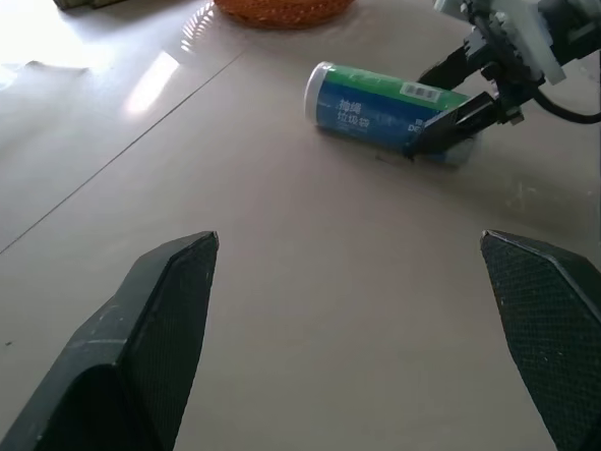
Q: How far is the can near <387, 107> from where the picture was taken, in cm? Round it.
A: 32
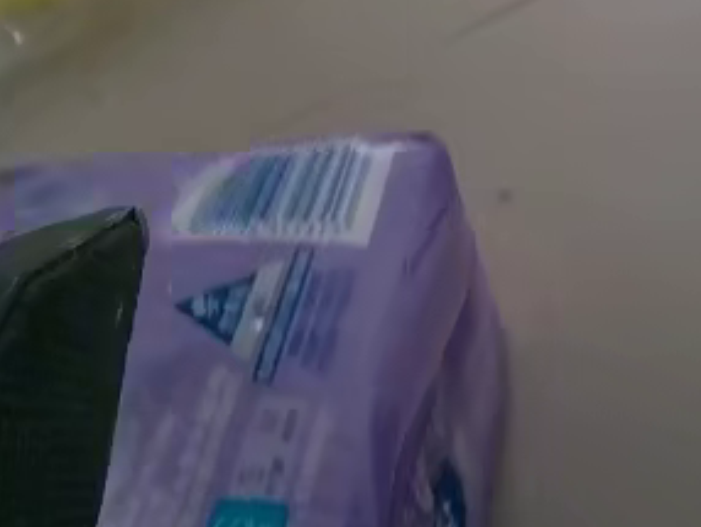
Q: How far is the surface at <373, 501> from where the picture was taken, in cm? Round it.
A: 13
